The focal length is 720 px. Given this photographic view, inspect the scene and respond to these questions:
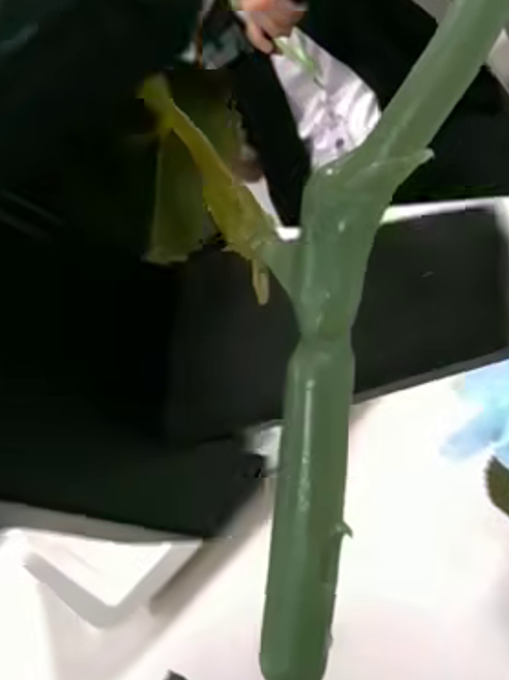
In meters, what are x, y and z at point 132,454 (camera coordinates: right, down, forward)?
(-0.020, 0.019, 0.116)

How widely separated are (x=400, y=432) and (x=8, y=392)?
46.8 cm

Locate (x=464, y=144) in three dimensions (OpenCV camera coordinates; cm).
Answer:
(37.9, -35.2, 129.1)

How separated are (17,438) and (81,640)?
23.58 inches

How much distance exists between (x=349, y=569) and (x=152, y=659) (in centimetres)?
18.2

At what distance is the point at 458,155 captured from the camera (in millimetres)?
1293

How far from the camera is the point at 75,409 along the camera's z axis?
4.32 inches

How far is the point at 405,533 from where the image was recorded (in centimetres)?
45.7

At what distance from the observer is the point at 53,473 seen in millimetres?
105

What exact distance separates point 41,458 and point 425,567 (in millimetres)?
368

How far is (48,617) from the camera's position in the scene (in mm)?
707

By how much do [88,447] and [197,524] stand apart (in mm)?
27

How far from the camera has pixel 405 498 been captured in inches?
19.00

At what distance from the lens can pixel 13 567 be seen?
0.859 meters

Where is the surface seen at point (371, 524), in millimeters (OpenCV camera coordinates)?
(81, 127, 488)

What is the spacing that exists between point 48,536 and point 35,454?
55.1 cm

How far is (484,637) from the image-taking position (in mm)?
361

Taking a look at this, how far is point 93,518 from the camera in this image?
0.110 meters
